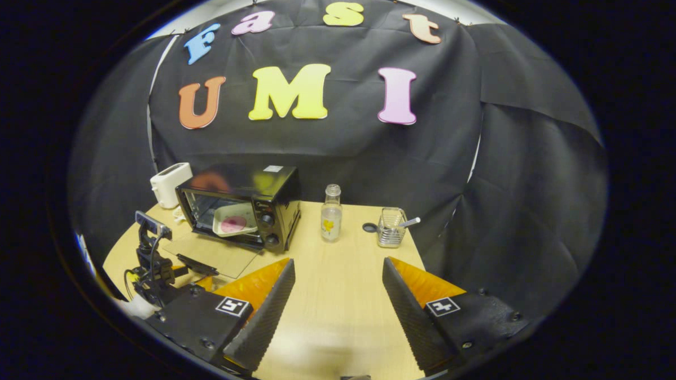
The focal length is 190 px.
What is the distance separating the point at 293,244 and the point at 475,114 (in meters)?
1.01

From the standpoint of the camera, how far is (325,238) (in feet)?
1.72

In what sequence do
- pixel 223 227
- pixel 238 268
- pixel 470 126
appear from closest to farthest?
pixel 238 268
pixel 223 227
pixel 470 126

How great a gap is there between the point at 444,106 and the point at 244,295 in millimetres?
915

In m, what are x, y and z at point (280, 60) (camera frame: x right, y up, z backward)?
(-0.258, 0.668, -0.578)

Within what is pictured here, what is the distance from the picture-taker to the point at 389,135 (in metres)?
0.71

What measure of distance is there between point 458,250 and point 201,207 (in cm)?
116.0

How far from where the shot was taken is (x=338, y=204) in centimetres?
49.9

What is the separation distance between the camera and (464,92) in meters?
0.58

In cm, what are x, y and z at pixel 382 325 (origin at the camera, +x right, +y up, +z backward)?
(9.7, -32.6, -27.0)

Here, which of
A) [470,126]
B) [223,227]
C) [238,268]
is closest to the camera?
[238,268]

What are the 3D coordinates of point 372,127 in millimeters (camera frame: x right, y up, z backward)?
(144, 293, -700)

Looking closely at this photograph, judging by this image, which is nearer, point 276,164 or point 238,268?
point 238,268

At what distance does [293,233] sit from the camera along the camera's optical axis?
1.829 ft

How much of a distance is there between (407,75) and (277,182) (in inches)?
28.43

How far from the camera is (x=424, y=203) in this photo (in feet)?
2.72

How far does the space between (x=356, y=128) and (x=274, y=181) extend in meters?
0.43

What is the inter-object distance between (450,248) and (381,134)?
77.6 centimetres

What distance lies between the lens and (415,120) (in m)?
0.67

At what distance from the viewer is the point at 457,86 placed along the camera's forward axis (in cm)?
57.2

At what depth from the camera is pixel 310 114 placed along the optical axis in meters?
0.68

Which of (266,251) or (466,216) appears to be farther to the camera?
(466,216)
